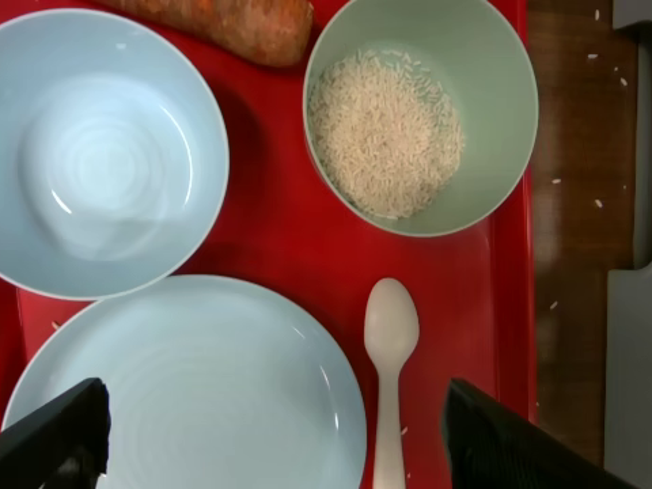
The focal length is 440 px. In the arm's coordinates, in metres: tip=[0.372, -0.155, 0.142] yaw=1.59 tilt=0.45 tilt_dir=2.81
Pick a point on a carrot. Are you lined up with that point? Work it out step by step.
Carrot: at (258, 27)
Spot straight below the gripper: (233, 300)
Gap right in the image ≈ 0.009 m
Gap up in the image ≈ 0.131 m
Image right, in the arm's axes = (cos(yaw), sin(yaw)) = (cos(1.59), sin(1.59)) = (-0.019, 1.000)
Image up, in the arm's axes = (-sin(yaw), cos(yaw)) = (-1.000, -0.019)
Move = gap right × image right + gap up × image up = 0.009 × (-0.019, 1.000) + 0.131 × (-1.000, -0.019) = (-0.131, 0.007) m
New position = tip + move = (0.372, -0.155) + (-0.131, 0.007) = (0.241, -0.148) m
Distance to move = √((-0.131)² + 0.007²) = 0.131 m
Lined up (within 0.02 m)? 0.131 ≥ 0.02, so no
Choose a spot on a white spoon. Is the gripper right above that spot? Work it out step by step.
White spoon: at (391, 332)
Spot straight below the gripper: (233, 300)
Gap right in the image ≈ 0.091 m
Gap up in the image ≈ -0.020 m
Image right, in the arm's axes = (cos(yaw), sin(yaw)) = (cos(1.59), sin(1.59)) = (-0.019, 1.000)
Image up, in the arm's axes = (-sin(yaw), cos(yaw)) = (-1.000, -0.019)
Move = gap right × image right + gap up × image up = 0.091 × (-0.019, 1.000) + (-0.020) × (-1.000, -0.019) = (0.018, 0.091) m
New position = tip + move = (0.372, -0.155) + (0.018, 0.091) = (0.390, -0.064) m
Distance to move = √(0.018² + 0.091²) = 0.093 m
Lined up (within 0.02 m)? 0.093 ≥ 0.02, so no
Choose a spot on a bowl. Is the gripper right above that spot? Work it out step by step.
Bowl: at (78, 155)
Spot straight below the gripper: (233, 300)
Gap right in the image ≈ -0.080 m
Gap up in the image ≈ 0.075 m
Image right, in the arm's axes = (cos(yaw), sin(yaw)) = (cos(1.59), sin(1.59)) = (-0.019, 1.000)
Image up, in the arm's axes = (-sin(yaw), cos(yaw)) = (-1.000, -0.019)
Move = gap right × image right + gap up × image up = -0.080 × (-0.019, 1.000) + 0.075 × (-1.000, -0.019) = (-0.073, -0.081) m
New position = tip + move = (0.372, -0.155) + (-0.073, -0.081) = (0.299, -0.236) m
Distance to move = √((-0.073)² + (-0.081)²) = 0.109 m
Lined up (within 0.02 m)? 0.109 ≥ 0.02, so no
